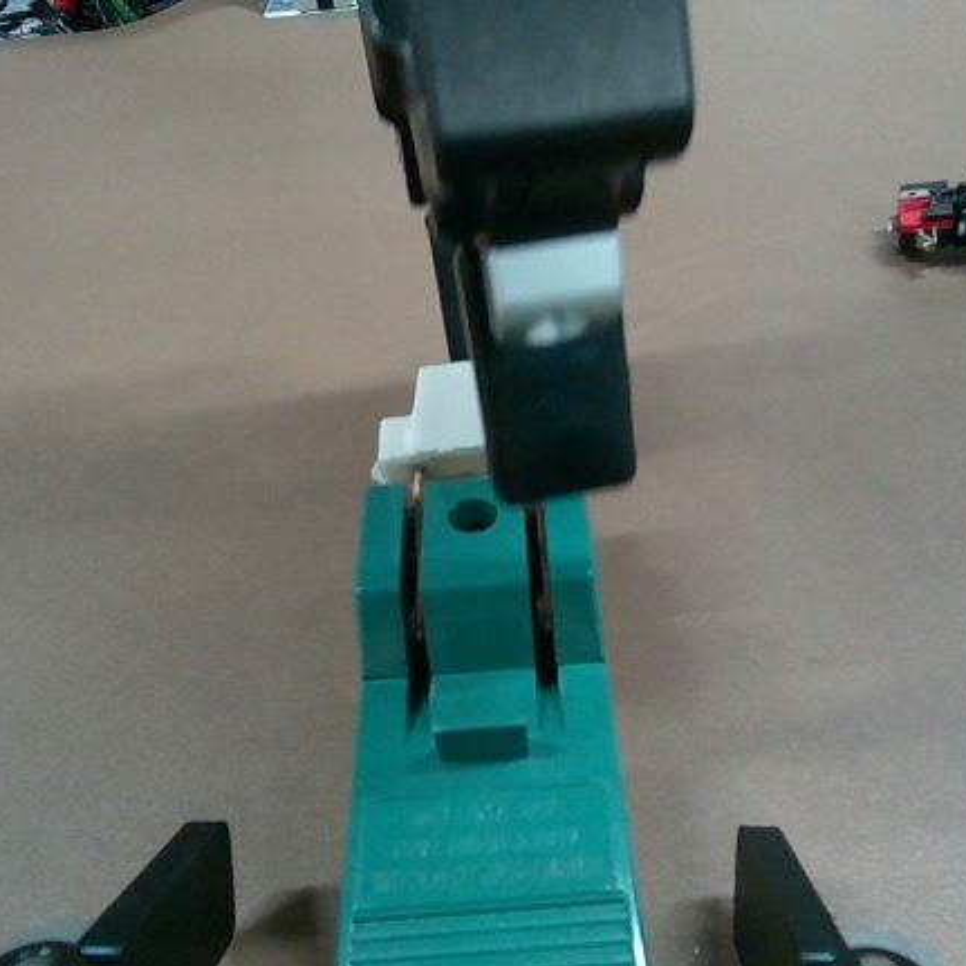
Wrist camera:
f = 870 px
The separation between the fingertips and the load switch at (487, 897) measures 1.8 inches.
